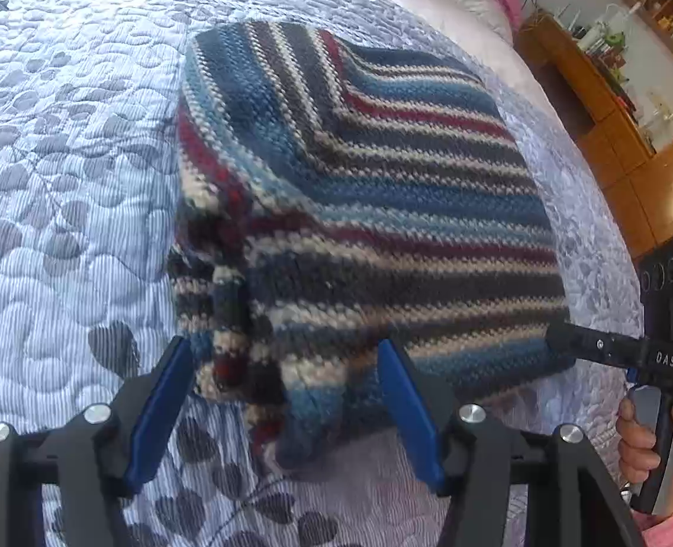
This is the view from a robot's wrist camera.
the spot at pixel (379, 118) z distance from camera (inches) ... 9.1
the spot at pixel (158, 7) distance to camera (inches) ... 10.2
the spot at pixel (412, 183) → the spot at pixel (63, 245) length (inches) ... 8.2
straight-line distance the spot at pixel (331, 502) to the spot at pixel (25, 376) (inches) ... 6.8
direct distance the spot at pixel (287, 64)–the spot at pixel (379, 118) (inches) ... 2.8
the spot at pixel (63, 245) depth (from camera) (inches) ... 6.1
range offset the spot at pixel (331, 502) behind the spot at pixel (25, 376) (inches) ... 2.1
the spot at pixel (287, 64) depth estimate (inches) ... 7.9
